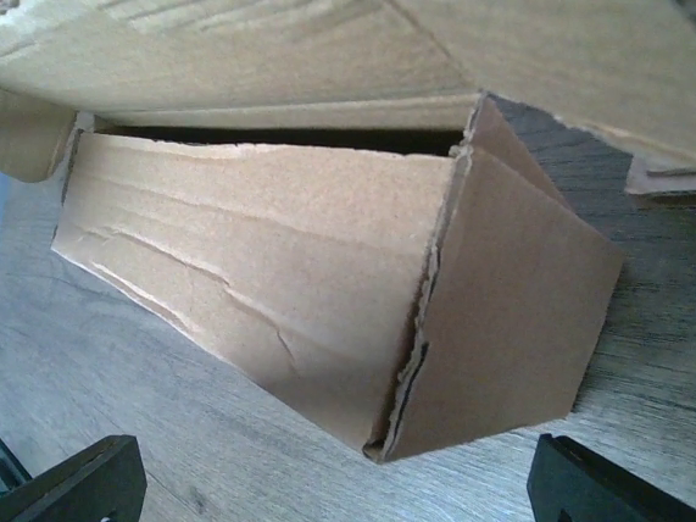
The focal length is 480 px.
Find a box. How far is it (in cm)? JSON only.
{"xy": [413, 298], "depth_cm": 6.6}
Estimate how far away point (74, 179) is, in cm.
18.7
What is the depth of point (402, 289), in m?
0.067
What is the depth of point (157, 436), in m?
0.297
